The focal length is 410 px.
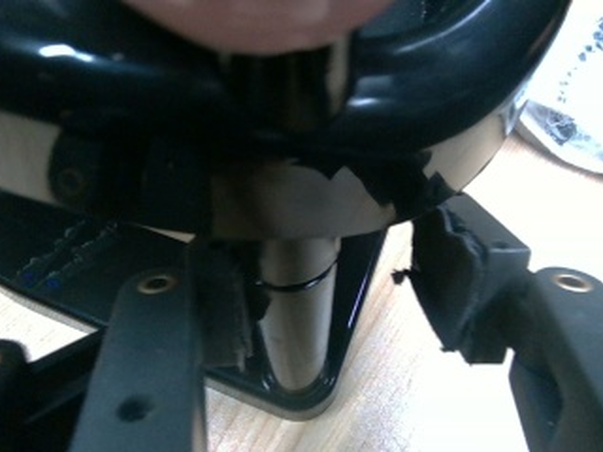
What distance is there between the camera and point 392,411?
12.4 cm

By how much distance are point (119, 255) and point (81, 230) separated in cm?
2.4

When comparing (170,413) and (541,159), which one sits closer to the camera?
(170,413)

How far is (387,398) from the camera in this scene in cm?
12.7

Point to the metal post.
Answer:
(298, 309)

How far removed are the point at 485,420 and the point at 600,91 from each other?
0.196m

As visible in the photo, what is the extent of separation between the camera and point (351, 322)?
13.9 cm

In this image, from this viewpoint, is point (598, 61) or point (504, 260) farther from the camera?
point (598, 61)

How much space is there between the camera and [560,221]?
168 mm

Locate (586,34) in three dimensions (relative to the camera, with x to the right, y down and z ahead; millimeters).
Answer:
(180, -120, 251)

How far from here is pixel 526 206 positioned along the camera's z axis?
17.3cm

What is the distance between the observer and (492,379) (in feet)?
0.426

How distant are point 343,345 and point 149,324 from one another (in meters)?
0.083

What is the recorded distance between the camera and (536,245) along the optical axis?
0.161 metres

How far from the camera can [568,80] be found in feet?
0.735

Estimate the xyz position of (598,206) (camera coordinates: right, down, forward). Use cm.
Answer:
(12.9, -0.9, 17.3)

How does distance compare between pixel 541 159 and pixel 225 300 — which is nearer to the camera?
pixel 225 300

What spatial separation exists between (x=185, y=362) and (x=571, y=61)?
0.906 ft
